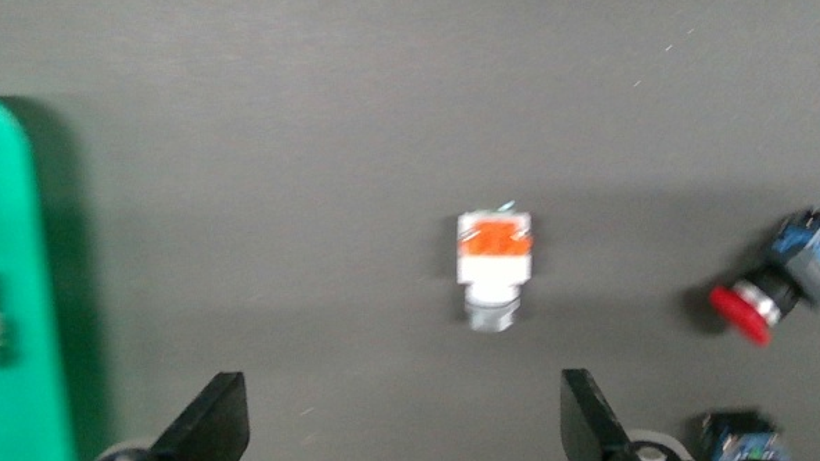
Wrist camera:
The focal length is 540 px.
Q: Across and up/down, how far is the green tray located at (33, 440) from where the TCP is pointing?
A: left by 25.9 cm, then down by 11.1 cm
Q: Looking at this photo, what's the depth of the green tray?
A: 35.3 cm
